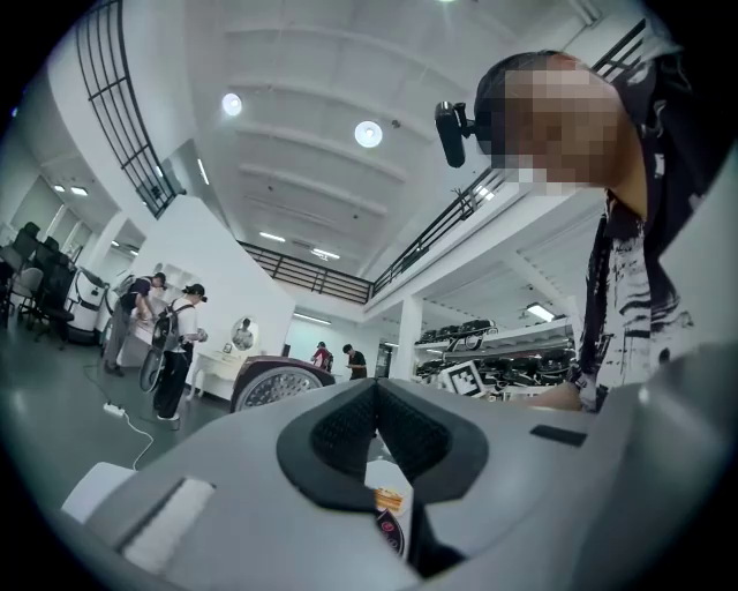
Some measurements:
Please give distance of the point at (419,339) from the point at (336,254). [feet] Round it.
Approximately 22 feet
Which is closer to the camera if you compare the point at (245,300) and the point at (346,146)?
The point at (245,300)
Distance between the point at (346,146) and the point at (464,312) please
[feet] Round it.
Approximately 17 feet
